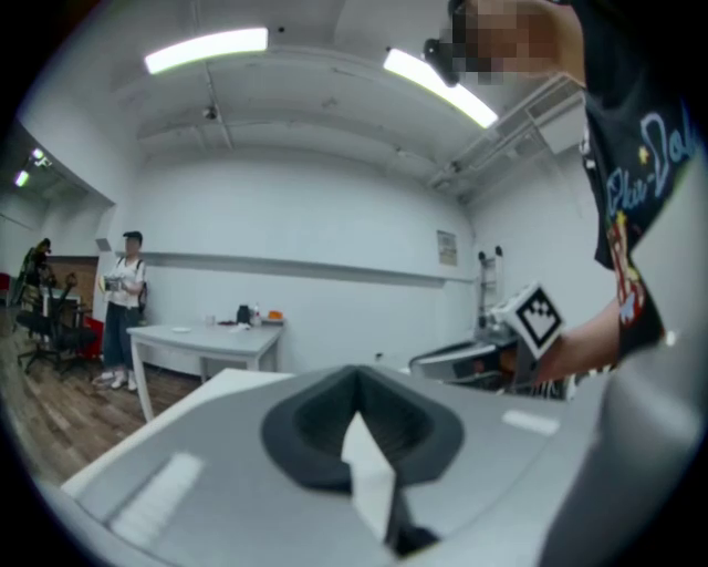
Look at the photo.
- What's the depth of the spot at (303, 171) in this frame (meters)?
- 1.90 meters
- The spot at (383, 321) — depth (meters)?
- 2.11 meters
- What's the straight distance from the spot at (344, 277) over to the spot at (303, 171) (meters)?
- 1.51 meters
